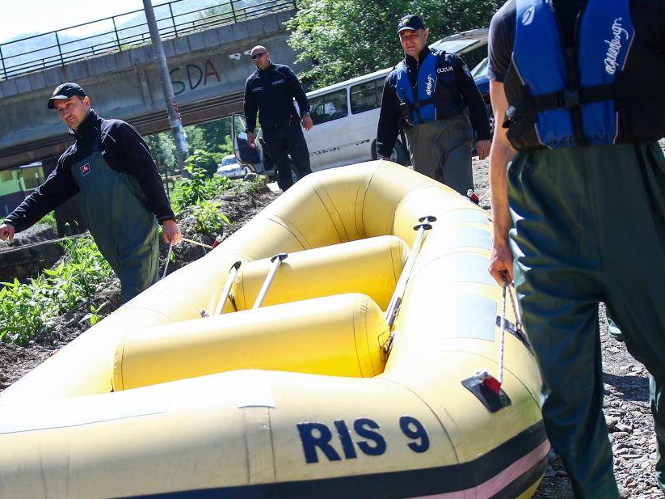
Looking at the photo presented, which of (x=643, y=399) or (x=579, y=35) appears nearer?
(x=579, y=35)

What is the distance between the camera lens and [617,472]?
3654 millimetres

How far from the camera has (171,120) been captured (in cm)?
2254

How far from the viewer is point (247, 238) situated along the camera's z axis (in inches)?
206

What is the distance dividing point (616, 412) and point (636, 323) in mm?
1664

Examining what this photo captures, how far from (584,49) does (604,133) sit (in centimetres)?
24

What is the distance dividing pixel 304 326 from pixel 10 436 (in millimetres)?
1244

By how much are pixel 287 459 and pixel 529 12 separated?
149cm

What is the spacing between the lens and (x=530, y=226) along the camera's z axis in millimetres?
2810

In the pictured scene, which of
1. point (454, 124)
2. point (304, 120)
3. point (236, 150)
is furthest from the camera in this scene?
point (236, 150)

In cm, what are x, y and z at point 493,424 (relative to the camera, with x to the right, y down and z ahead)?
(49, 53, 276)

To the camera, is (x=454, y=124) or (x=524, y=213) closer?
(x=524, y=213)

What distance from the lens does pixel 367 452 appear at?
8.17 ft

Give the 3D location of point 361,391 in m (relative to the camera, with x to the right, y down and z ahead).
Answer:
(0.08, 0.42, 2.67)

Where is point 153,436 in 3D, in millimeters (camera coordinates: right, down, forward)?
(-503, 524, 2465)

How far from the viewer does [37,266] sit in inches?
655

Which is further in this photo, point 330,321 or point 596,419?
point 330,321

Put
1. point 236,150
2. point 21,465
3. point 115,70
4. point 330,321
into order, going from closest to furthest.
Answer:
point 21,465 < point 330,321 < point 236,150 < point 115,70

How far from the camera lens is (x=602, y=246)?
269cm

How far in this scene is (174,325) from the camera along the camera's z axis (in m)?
3.62

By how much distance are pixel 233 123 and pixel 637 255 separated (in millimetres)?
16610

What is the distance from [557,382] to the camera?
2.75 metres

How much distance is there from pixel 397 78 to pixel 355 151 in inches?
334
